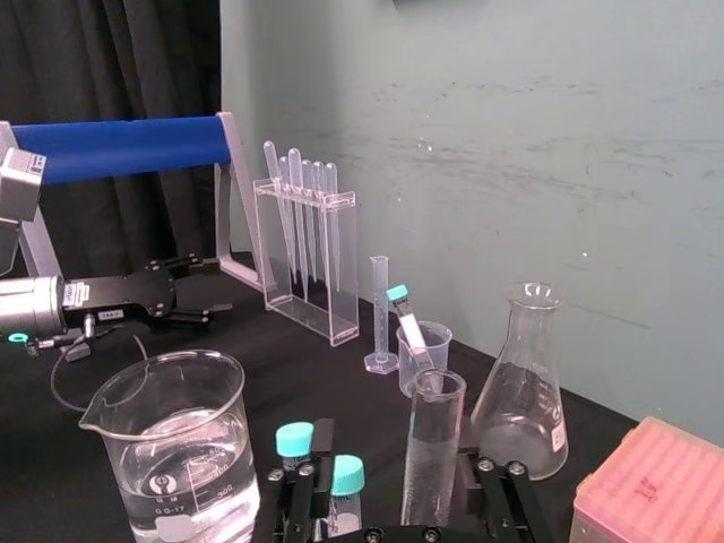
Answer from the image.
What's the camera depth reading for the point at [479, 273]?

About 83.1 cm from the camera.

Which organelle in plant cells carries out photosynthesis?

The chloroplast

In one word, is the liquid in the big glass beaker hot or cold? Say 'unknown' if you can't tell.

Unknown

Work out how far the point at [686, 42] is from the camera's viewpoint.

Approximately 51.6 cm.

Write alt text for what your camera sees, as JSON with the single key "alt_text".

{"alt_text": "Laboratory glassware and a robot gripper on a black tabletop beside a pale wall"}

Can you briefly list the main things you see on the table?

Beakers, flask, test tube rack, cylinders, capped vials, pink box, robot arm

In this image, which is closer: the point at [243, 62] or the dark curtain @ [114, 58]?

Looks like the dark curtain @ [114, 58].

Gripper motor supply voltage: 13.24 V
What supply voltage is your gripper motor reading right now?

13.24 V

